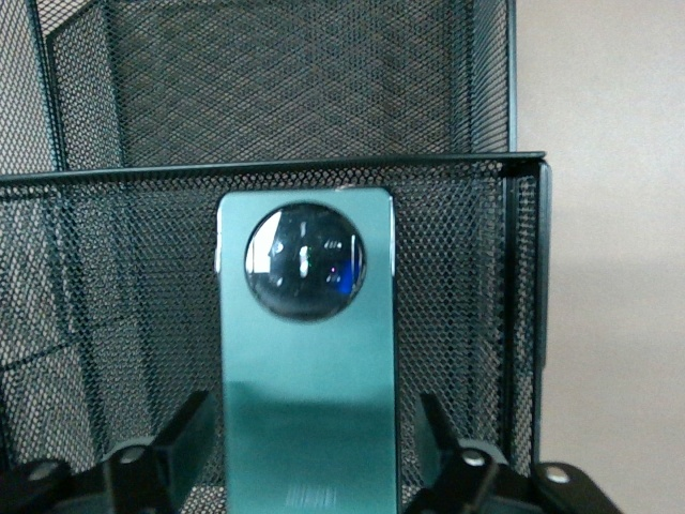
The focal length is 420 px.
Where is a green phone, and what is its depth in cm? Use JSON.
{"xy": [305, 257], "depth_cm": 16.4}
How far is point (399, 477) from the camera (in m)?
0.178
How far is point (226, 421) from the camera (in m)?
0.176
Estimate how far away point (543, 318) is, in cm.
15.8
